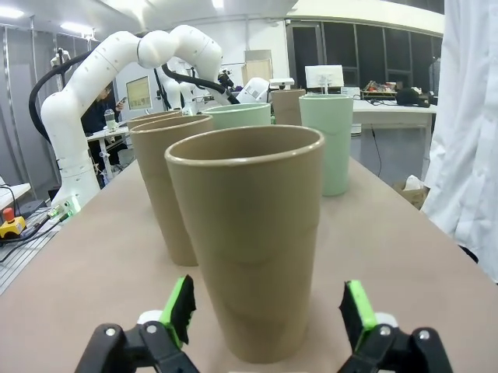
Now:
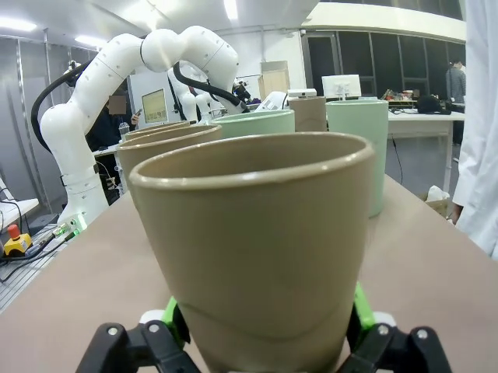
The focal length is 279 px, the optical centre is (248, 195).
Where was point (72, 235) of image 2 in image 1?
[66, 216]
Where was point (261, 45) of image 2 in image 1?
[245, 33]
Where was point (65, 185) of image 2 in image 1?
[61, 168]
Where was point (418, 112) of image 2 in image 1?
[397, 104]
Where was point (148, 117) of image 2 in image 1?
[132, 104]
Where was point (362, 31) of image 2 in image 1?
[347, 22]
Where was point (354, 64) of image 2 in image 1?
[338, 55]
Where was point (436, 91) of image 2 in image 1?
[419, 84]
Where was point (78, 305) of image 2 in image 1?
[86, 268]
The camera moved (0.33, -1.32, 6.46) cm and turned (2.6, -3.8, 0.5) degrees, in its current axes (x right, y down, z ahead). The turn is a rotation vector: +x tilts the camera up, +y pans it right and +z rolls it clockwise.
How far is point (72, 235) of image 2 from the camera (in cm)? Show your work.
Same point in image 1: (66, 216)
Lens distortion: too large to triangulate
Estimated depth ≈ 68.3 cm
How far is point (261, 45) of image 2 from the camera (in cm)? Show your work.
Same point in image 1: (245, 33)
Lens distortion: too large to triangulate
Estimated depth ≈ 513.3 cm
